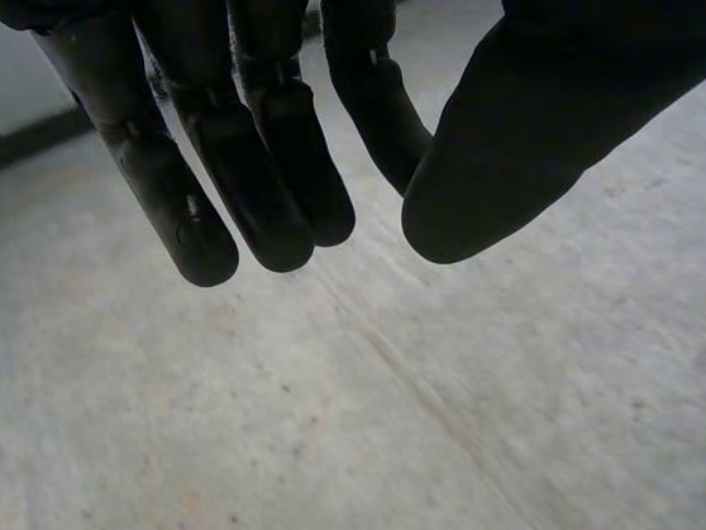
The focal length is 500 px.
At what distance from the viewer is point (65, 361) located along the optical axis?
742 mm

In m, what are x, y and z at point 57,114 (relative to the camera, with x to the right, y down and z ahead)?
(-0.711, -0.363, 1.177)

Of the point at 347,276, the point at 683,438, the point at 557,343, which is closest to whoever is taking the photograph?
the point at 683,438

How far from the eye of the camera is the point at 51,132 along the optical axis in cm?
118.3

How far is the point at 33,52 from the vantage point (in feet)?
3.585

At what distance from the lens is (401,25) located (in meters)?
1.383

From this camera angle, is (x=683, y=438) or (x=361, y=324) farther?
(x=361, y=324)

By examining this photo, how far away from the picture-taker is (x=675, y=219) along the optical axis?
775 mm

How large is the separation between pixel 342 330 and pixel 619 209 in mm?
487

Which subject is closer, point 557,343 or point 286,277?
point 557,343

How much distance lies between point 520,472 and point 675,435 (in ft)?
0.584

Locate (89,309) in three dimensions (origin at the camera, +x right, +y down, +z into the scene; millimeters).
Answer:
(-439, 74, 810)

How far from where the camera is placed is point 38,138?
3.862 feet

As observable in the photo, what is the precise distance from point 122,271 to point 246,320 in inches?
10.98

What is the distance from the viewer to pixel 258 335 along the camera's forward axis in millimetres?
727

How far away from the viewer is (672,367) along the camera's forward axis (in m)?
0.610

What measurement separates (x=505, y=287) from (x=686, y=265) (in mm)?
254

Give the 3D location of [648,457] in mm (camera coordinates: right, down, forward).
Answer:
(324, 211, 544)

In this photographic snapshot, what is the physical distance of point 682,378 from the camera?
599 millimetres

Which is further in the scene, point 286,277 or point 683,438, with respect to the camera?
point 286,277

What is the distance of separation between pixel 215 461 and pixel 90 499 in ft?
0.523

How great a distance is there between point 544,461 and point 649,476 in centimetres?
10.6

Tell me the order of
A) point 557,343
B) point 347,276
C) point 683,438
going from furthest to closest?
point 347,276 → point 557,343 → point 683,438
